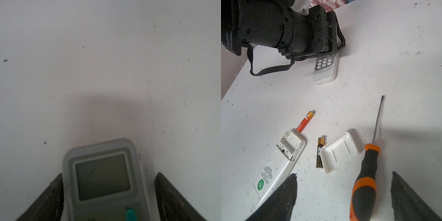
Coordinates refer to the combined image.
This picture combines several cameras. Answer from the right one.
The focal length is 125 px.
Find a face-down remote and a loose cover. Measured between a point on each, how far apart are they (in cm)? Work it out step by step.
Face-down remote: at (281, 164), depth ≈ 20.3 cm
Loose cover: at (339, 151), depth ≈ 18.5 cm
Offset in the image plane ≈ 10.0 cm
Depth offset = 20.3 − 18.5 = 1.8 cm
Straight-line distance = √(offset in the image plane² + depth offset²) = √(10.0² + 1.8²) = 10.2 cm
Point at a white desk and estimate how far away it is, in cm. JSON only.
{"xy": [436, 114], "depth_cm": 15.1}
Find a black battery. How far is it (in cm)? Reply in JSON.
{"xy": [319, 153], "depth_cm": 19.0}
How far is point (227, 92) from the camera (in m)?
0.531
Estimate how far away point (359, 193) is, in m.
0.133
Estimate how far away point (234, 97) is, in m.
0.473
